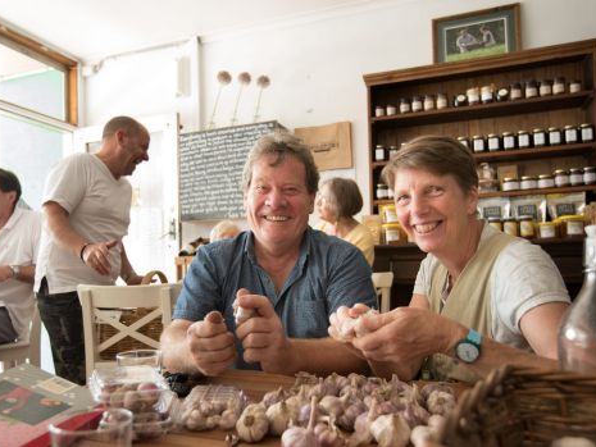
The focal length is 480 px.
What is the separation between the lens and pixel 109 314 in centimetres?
189

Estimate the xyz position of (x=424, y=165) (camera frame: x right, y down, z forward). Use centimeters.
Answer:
(32, -15, 122)

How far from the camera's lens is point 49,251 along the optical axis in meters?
2.25

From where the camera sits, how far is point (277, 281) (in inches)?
55.5

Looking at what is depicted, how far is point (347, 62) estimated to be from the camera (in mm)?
4460

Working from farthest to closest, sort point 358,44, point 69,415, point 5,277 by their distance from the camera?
point 358,44, point 5,277, point 69,415

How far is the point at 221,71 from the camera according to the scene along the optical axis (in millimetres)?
4890

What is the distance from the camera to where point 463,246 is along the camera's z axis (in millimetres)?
1256

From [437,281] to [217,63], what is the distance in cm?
417

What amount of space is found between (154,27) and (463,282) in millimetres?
4517

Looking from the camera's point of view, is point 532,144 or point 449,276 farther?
point 532,144

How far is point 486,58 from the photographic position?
3681mm

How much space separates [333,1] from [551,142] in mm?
2228

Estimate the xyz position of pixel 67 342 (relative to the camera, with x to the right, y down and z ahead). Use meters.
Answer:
(-1.09, 0.56, 2.23)

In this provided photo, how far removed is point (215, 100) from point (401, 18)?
1949mm

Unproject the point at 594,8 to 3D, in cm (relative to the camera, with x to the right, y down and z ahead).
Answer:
(230, -167, 381)

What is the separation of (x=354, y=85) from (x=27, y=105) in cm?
336

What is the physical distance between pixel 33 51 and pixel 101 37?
736 millimetres

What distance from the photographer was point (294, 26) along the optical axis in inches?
183

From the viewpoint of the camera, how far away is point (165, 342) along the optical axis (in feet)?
3.92

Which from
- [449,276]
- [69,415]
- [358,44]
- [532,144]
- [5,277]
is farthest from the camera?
[358,44]

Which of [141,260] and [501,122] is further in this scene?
[141,260]

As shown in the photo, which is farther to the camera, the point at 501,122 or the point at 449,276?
the point at 501,122
